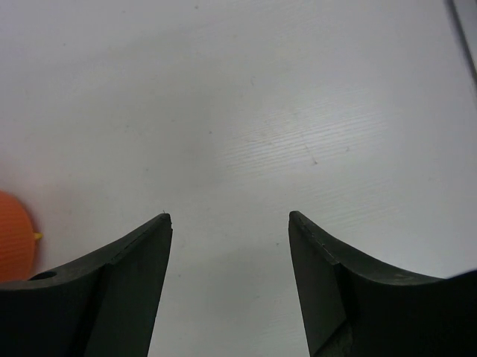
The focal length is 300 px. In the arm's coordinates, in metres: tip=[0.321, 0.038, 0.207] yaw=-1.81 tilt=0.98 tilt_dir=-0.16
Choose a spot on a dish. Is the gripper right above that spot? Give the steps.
Dish: pixel (14, 236)
Going straight down, the gripper lands at: (257, 213)
Offset right in the picture ≈ -0.259 m
Offset up in the picture ≈ -0.021 m
Picture right, in the arm's axes = (cos(yaw), sin(yaw)) = (cos(-1.81), sin(-1.81)) = (-0.237, -0.972)
Picture up, in the arm's axes = (-sin(yaw), cos(yaw)) = (0.972, -0.237)
Move = offset right × picture right + offset up × picture up = -0.259 × (-0.237, -0.972) + (-0.021) × (0.972, -0.237) = (0.041, 0.257) m
Goal = tip + move = (0.321, 0.038) + (0.041, 0.257) = (0.362, 0.295) m
Distance to move = √(0.041² + 0.257²) = 0.260 m
Lined up (within 0.02 m)? 0.260 ≥ 0.02, so no
